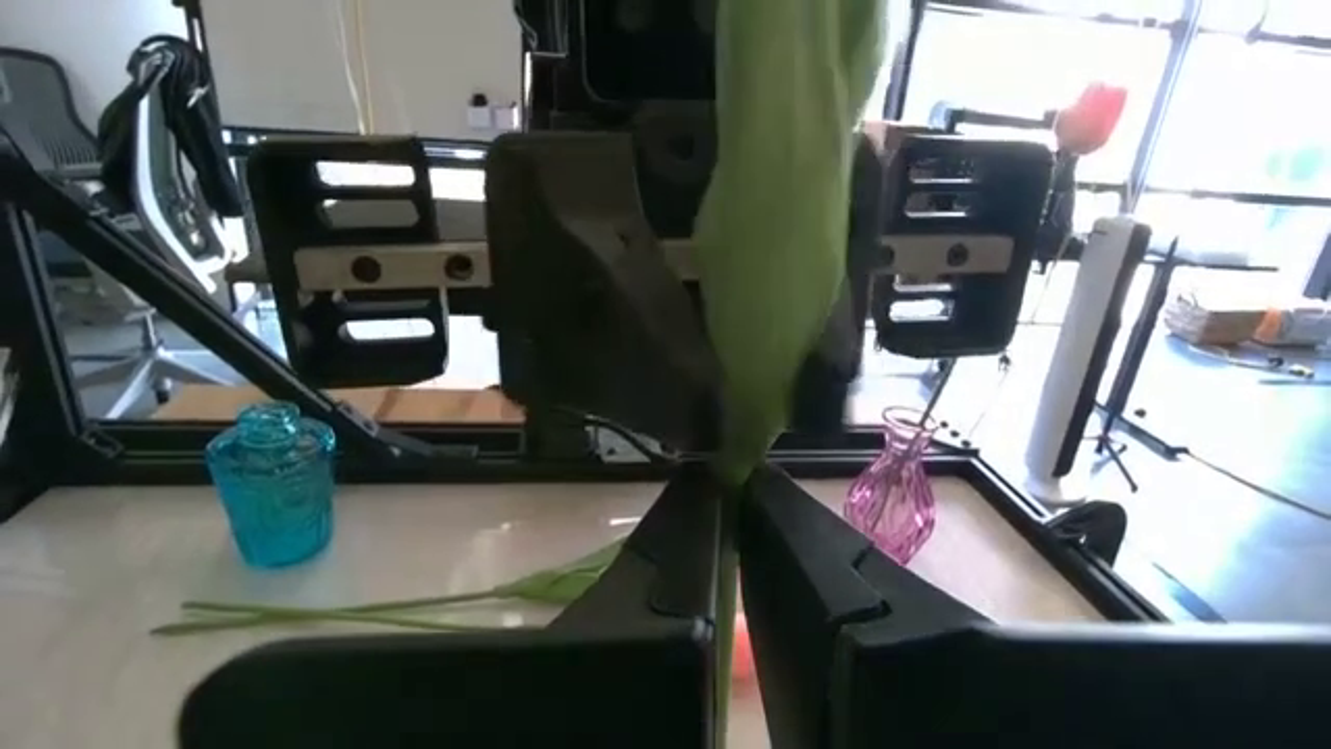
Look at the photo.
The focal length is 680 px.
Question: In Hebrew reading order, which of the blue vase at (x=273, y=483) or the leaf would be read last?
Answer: The blue vase

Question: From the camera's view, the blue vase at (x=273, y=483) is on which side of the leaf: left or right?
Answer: Left

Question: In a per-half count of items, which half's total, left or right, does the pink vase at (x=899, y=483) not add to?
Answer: Left

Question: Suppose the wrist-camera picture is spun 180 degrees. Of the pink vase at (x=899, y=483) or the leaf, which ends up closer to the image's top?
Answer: The pink vase

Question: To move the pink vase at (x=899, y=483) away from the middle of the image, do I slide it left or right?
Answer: Right

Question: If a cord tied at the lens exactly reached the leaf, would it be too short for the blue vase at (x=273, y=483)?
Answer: Yes

